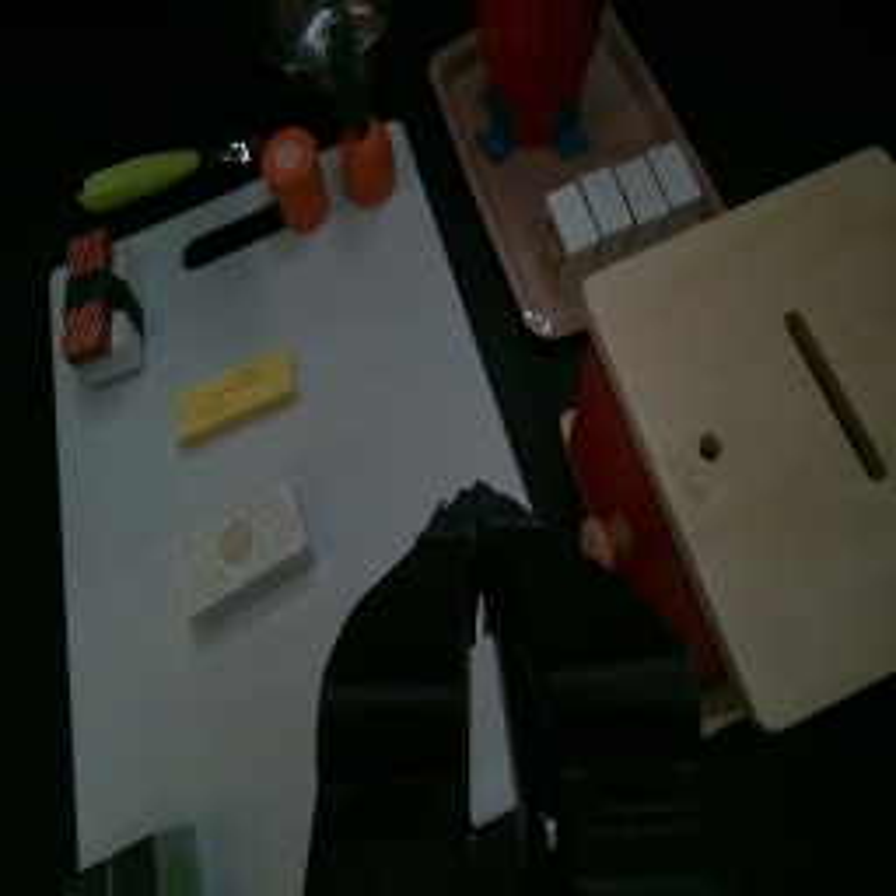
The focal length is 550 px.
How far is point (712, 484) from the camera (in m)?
0.201
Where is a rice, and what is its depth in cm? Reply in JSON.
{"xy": [250, 551], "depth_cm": 29.2}
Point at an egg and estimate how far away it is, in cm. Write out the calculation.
Position in the image: (239, 397)
Edges: (177, 424), (291, 372)
Size in the image = √((291 − 177)² + (424 − 372)²) = 125 px
True size ≈ 7.4 cm
Distance from the camera = focal length × true size / size in the image = 550 × 7.4 / 125 = 32.6 cm
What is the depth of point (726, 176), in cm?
37.5
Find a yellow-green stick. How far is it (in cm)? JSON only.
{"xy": [145, 180], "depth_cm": 39.6}
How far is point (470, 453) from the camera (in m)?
0.323
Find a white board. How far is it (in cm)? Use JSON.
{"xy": [267, 701], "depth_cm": 28.7}
